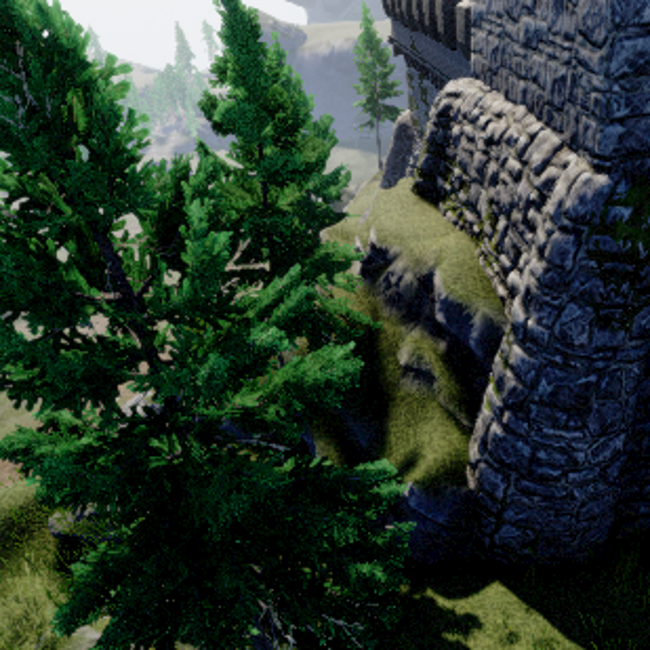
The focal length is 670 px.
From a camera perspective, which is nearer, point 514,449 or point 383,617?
point 383,617

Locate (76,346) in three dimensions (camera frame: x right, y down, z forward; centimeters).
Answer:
(-281, 32, 809)

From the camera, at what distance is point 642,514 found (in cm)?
1431

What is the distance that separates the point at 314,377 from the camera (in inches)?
353

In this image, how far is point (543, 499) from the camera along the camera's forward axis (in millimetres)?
13305

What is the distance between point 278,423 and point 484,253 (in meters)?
9.55

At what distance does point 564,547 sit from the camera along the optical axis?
1364 centimetres

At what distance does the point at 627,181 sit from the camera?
472 inches

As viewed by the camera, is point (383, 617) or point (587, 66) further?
point (587, 66)

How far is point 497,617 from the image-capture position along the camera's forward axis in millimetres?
12754

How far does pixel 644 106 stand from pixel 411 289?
309 inches

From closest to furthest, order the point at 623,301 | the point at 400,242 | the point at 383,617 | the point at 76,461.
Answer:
the point at 76,461 → the point at 383,617 → the point at 623,301 → the point at 400,242

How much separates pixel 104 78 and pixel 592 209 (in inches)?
322

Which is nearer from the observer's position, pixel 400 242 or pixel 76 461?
pixel 76 461

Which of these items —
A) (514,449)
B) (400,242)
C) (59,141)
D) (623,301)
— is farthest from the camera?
(400,242)

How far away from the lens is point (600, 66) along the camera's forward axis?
467 inches

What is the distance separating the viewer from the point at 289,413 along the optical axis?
8898 millimetres

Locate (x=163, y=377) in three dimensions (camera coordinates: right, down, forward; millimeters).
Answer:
(-1842, 673, 8014)

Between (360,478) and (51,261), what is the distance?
4582 millimetres

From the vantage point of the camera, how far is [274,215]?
15756 millimetres

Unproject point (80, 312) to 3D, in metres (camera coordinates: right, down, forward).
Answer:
(-2.59, -0.06, 7.66)

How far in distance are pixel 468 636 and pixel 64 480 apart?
29.9 ft

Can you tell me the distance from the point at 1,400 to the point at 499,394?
57.7 m
